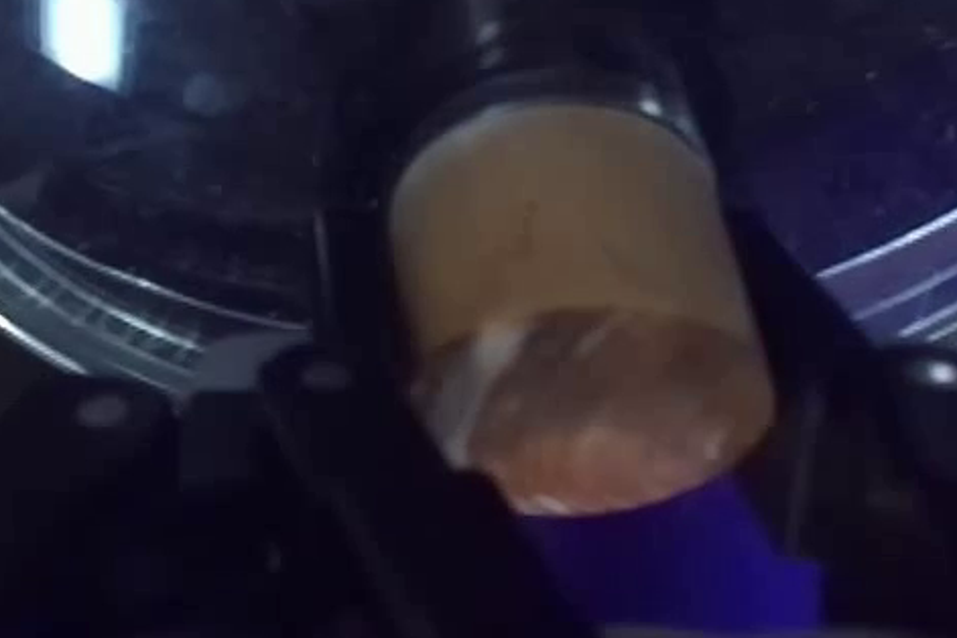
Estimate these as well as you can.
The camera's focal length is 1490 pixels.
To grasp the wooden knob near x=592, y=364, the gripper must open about 0.032 metres.
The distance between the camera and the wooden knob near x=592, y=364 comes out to 0.141 metres.
